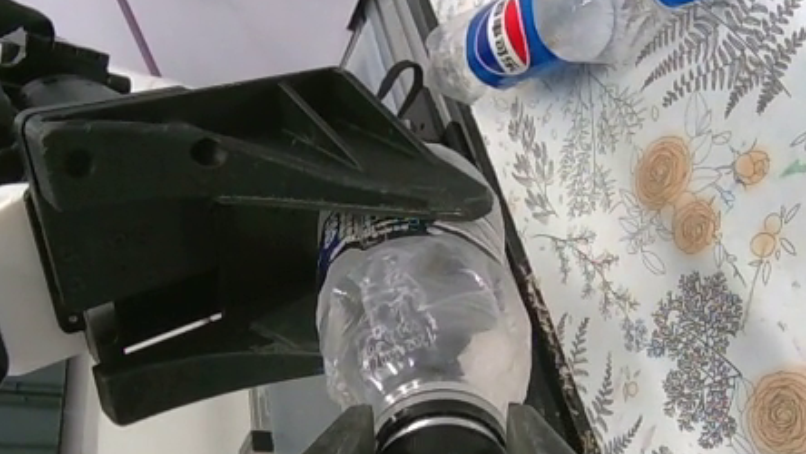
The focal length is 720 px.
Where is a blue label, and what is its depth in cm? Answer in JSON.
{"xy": [509, 53], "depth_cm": 42.9}
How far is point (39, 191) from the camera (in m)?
0.195
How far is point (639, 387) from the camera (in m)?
0.375
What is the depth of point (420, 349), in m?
0.166
